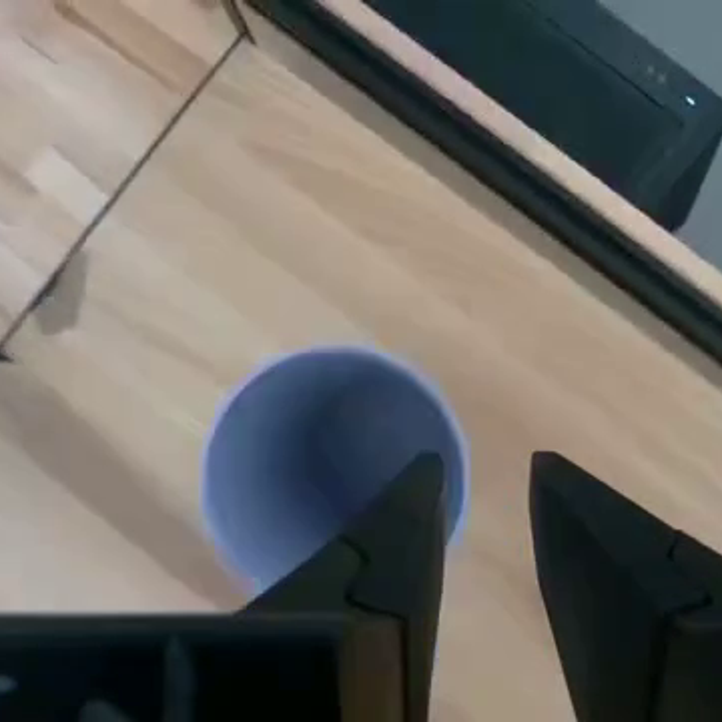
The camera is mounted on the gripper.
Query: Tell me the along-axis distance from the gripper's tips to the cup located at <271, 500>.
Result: 3 inches
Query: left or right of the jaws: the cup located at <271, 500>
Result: Left
